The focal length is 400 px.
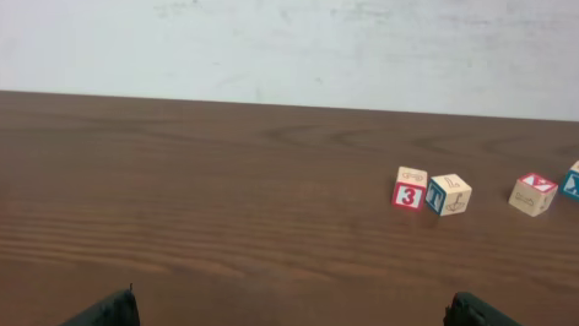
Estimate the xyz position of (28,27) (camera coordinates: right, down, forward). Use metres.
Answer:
(-0.377, -0.196, 0.578)

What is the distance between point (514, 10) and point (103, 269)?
57.7 cm

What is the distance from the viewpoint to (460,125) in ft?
1.912

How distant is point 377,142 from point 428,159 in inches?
2.75

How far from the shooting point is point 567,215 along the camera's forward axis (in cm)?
40.6

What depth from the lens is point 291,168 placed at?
18.27 inches

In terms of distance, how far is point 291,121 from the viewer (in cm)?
57.1

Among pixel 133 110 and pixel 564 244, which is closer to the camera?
pixel 564 244

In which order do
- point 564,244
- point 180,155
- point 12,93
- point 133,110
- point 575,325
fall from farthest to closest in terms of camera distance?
1. point 12,93
2. point 133,110
3. point 180,155
4. point 564,244
5. point 575,325

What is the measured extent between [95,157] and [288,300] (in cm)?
30.6

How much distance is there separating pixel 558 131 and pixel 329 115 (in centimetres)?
33.9

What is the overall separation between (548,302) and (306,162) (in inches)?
10.85

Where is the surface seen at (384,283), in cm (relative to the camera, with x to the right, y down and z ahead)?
(7.7, 9.8, 31.9)

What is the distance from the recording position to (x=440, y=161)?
0.493 metres

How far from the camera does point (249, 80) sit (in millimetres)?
599

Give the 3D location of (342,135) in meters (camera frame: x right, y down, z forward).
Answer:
(0.072, -0.037, 0.543)

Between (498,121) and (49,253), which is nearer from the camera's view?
(49,253)

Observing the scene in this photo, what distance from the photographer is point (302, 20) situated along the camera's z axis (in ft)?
1.804

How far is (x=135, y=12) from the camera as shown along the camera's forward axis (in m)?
0.557

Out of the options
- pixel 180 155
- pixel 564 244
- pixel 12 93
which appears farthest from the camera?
pixel 12 93

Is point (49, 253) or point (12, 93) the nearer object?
point (49, 253)

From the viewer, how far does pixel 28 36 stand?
0.584 metres

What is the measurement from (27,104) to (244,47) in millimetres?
336
